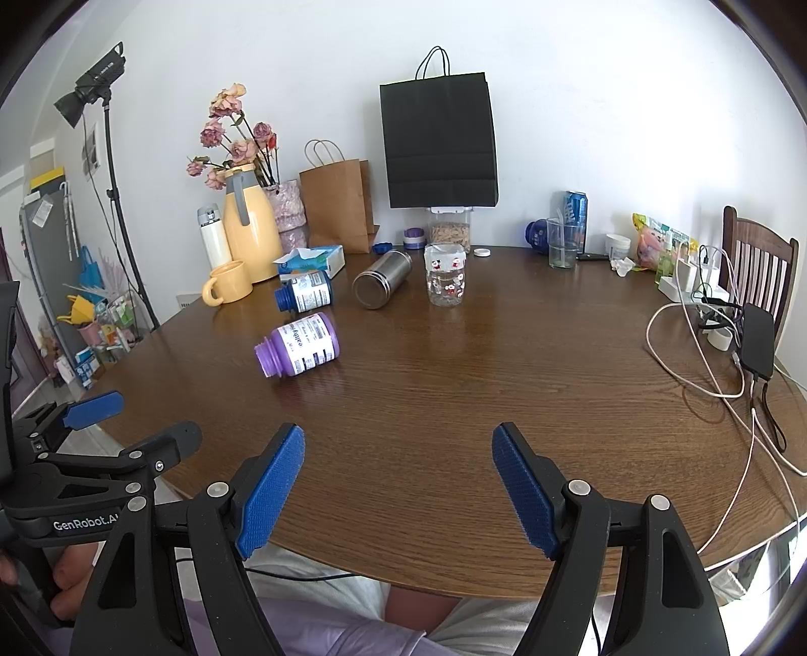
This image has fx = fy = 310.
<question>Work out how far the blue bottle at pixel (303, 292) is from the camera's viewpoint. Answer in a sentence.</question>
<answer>In this image, the depth of the blue bottle at pixel (303, 292) is roughly 20 inches.</answer>
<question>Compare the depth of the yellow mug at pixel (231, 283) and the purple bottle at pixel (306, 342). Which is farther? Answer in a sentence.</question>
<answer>As for the yellow mug at pixel (231, 283) and the purple bottle at pixel (306, 342), the farther away is the yellow mug.</answer>
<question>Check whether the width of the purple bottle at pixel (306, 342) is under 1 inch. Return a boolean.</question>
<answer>false</answer>
